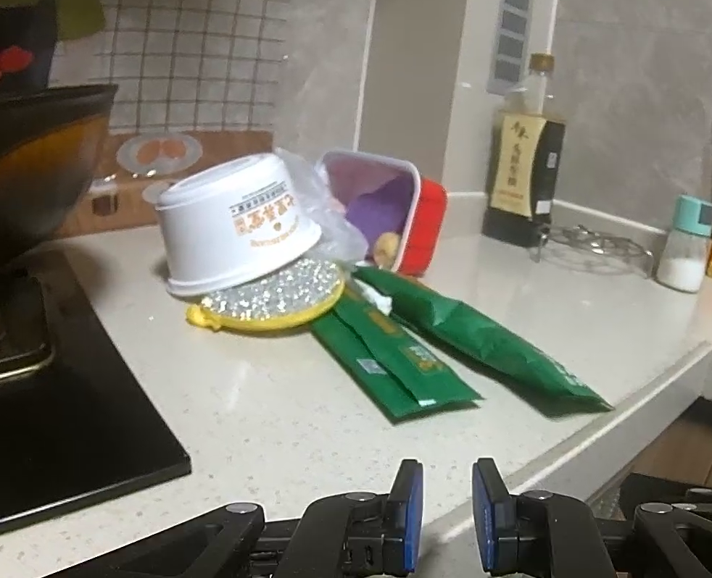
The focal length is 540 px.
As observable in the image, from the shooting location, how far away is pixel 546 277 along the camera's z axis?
22.43 inches

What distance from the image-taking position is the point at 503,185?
0.709 meters

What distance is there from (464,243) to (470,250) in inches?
1.30

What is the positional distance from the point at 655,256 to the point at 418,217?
37.9cm

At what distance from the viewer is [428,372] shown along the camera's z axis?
0.309 meters

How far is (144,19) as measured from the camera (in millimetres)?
580

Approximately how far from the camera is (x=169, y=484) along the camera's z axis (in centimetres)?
21.6

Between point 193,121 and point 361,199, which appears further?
point 193,121

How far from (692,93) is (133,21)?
2.369 feet

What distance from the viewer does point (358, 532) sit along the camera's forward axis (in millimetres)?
94

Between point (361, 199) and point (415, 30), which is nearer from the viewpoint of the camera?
point (361, 199)

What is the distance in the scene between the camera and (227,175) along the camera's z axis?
40.5cm

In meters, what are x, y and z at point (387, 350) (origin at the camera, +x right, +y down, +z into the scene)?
(0.019, 0.038, 0.331)

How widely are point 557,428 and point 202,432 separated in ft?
0.628

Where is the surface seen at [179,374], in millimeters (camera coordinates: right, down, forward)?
(-109, 49, 315)

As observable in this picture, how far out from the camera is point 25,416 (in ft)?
0.785

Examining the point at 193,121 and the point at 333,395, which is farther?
the point at 193,121

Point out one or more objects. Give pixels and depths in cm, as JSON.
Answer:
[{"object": "counter", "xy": [266, 413], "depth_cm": 28.0}, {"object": "stove", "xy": [5, 442], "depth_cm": 21.6}, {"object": "red box", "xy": [404, 217], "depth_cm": 48.2}, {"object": "yellow-rimmed foil lid", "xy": [273, 300], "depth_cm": 38.0}, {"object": "white paper bowl", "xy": [237, 224], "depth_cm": 40.4}]
